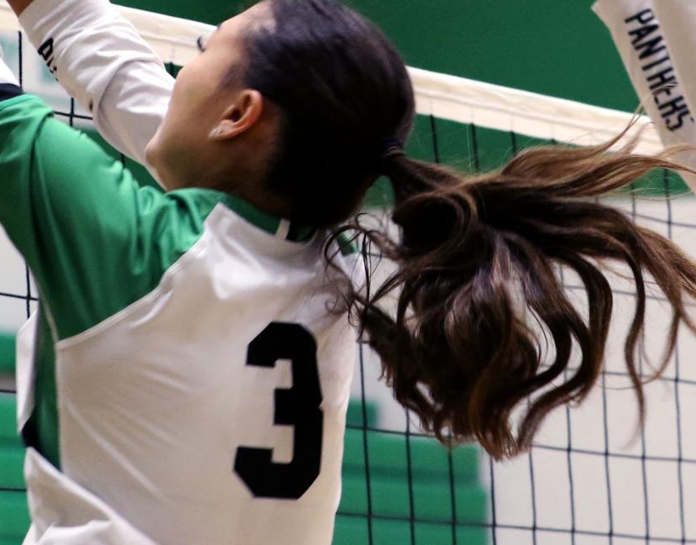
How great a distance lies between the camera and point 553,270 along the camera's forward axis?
432 cm

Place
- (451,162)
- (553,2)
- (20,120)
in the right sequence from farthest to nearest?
(553,2) > (451,162) > (20,120)

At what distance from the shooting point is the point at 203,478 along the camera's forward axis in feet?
13.2

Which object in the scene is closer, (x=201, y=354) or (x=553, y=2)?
(x=201, y=354)

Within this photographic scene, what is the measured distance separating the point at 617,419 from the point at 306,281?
11621mm

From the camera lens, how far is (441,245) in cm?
427

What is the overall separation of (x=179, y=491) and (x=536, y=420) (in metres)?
0.50

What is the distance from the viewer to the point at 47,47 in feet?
15.2

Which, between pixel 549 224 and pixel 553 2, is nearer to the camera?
pixel 549 224

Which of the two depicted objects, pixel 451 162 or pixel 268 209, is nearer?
pixel 268 209

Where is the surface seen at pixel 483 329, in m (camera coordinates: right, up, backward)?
(0.13, -0.05, -4.10)

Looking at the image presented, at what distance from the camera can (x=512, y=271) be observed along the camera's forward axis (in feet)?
13.8

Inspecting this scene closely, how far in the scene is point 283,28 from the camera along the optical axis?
4315 millimetres

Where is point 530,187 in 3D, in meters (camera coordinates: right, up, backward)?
(0.19, 0.09, -4.37)

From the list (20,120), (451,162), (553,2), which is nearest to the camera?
(20,120)

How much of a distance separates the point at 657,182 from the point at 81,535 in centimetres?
750

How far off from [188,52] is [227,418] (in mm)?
2741

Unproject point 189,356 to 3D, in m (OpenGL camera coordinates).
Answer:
(-0.15, -0.08, -4.01)

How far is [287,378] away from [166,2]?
49.3 ft

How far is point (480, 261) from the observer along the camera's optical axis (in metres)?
4.23

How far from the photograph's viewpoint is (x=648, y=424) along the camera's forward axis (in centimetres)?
1524

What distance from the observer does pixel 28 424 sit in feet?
13.5

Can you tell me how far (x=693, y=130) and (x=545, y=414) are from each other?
4.82 feet
